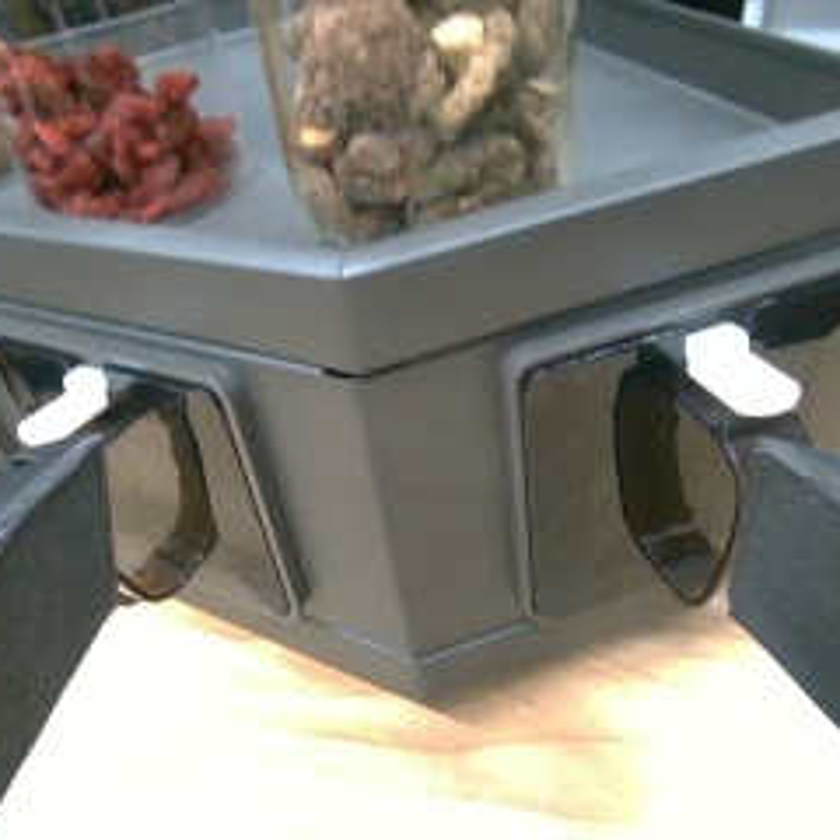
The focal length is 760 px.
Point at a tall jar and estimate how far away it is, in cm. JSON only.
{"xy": [421, 85], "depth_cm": 13.7}
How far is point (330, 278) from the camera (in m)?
0.125
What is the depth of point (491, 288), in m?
0.133
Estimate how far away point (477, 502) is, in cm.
16.5
